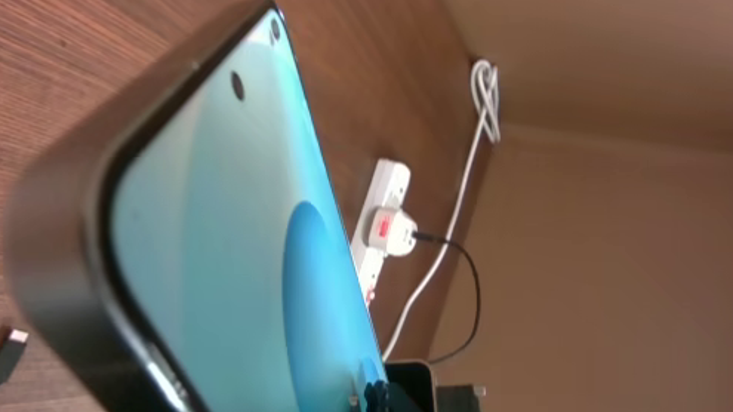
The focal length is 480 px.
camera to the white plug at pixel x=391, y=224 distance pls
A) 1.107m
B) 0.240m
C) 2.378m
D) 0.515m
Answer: D
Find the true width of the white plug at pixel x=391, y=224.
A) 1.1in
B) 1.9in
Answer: B
